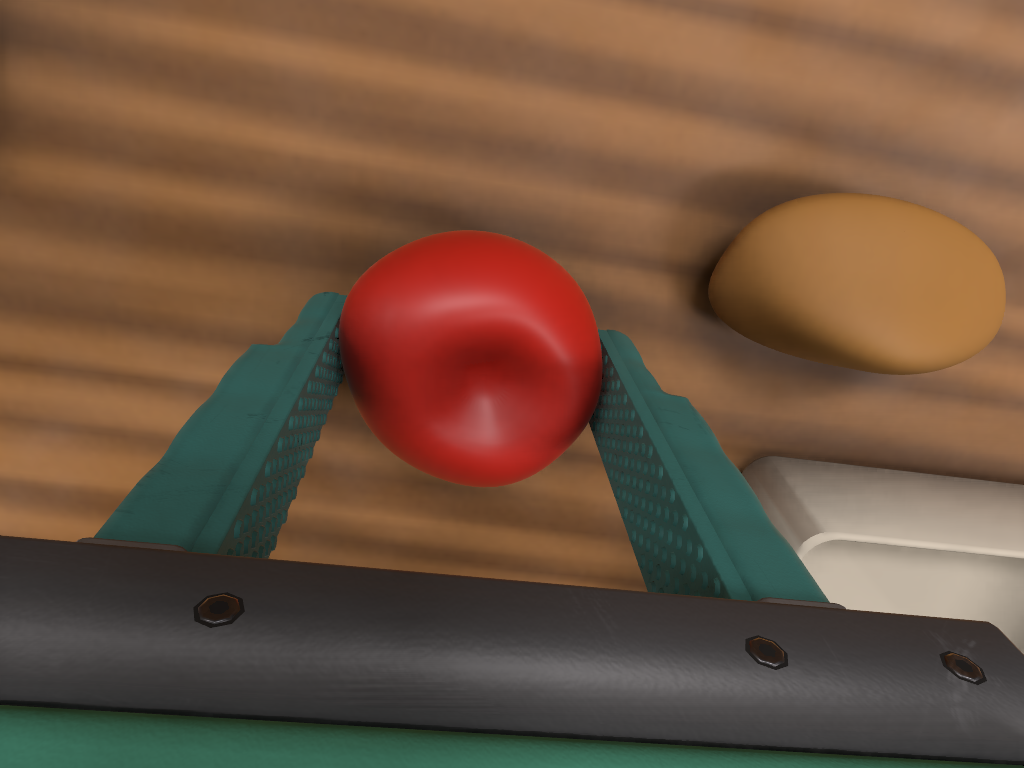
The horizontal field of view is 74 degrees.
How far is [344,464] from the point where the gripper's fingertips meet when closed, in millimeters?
70

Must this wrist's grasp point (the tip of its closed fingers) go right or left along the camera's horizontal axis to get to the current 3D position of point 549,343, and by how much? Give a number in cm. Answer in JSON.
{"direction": "right", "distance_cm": 2.2}

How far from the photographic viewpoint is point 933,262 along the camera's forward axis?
18.4cm

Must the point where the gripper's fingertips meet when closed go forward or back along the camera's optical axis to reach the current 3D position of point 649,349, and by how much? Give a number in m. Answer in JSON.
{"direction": "forward", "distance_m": 0.022}

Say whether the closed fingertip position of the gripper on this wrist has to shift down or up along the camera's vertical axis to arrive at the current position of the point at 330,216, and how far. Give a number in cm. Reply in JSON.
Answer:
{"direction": "up", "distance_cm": 4.0}

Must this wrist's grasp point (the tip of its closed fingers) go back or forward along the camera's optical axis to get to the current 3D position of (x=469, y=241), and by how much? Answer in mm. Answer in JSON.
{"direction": "back", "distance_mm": 34}

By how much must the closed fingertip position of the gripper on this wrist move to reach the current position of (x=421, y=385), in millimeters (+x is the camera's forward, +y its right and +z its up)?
(-37, -10, -11)

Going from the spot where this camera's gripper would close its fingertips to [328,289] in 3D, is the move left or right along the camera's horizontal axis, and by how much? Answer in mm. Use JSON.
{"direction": "left", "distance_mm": 45}

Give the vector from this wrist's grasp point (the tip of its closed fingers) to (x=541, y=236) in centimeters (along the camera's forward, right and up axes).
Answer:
(0.4, 2.2, 3.5)

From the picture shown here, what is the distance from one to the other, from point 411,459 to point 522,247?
0.065 meters

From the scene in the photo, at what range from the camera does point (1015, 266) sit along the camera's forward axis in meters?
0.225

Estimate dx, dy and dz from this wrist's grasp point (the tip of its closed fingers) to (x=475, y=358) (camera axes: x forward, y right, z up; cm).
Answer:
(-3.2, 0.3, -0.4)

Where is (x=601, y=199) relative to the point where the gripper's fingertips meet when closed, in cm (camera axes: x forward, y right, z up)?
(0.0, 4.0, 4.6)

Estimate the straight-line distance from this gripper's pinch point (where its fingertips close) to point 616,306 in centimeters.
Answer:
5.2

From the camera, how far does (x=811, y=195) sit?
0.192 metres

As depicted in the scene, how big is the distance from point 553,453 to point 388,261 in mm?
67

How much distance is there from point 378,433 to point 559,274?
0.065 m

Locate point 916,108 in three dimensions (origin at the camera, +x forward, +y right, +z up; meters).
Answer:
(0.202, 0.121, 0.082)

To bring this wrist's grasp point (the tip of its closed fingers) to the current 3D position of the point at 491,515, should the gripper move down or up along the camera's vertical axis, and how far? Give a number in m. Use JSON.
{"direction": "down", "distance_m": 0.060}

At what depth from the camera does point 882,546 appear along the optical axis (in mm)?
268
